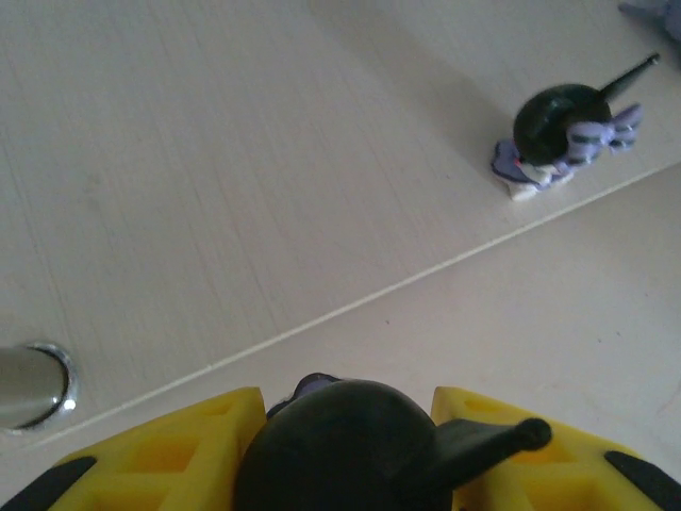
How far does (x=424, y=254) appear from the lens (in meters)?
0.174

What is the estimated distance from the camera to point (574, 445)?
0.213ft

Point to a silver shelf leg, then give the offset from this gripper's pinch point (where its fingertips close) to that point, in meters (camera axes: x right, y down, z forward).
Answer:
[32,383], offset (-0.096, 0.005, 0.033)

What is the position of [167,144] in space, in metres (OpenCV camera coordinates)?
(-0.072, -0.046, 0.172)

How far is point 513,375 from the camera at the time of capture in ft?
0.764

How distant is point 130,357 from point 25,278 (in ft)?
0.160

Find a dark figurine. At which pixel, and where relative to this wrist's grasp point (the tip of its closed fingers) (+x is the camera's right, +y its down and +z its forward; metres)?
[343,451], offset (-0.001, -0.002, -0.024)

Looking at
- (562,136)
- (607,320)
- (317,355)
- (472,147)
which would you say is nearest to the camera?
(562,136)

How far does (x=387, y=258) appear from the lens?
6.77 inches

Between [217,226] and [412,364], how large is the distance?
128mm

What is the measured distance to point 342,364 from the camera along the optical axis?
22.2 centimetres

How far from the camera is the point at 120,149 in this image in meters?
0.169

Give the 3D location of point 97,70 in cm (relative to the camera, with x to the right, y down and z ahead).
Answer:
(-10.4, -7.8, 17.6)

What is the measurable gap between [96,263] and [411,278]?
4.81 inches

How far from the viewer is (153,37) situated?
0.602 ft

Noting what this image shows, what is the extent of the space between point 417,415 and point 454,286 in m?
0.171

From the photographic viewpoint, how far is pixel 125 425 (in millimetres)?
201

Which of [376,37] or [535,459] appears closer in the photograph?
[535,459]

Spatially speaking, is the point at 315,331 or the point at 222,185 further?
the point at 315,331
